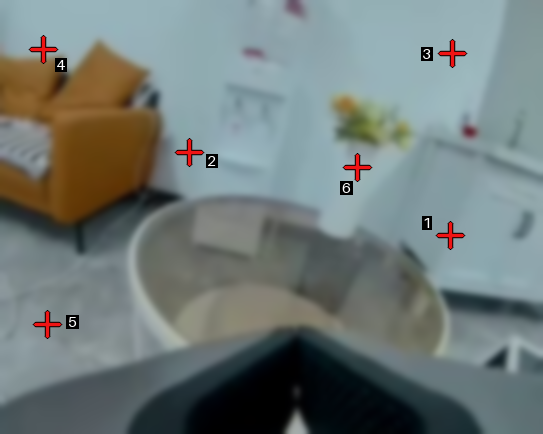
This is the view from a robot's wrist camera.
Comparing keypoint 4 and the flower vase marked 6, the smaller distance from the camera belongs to the flower vase marked 6.
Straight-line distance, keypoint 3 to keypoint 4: 2.2 m.
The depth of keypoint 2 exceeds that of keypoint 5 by 0.7 m.
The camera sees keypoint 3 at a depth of 1.2 m.
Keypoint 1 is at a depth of 1.1 m.
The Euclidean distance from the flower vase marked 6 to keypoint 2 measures 1.1 m.
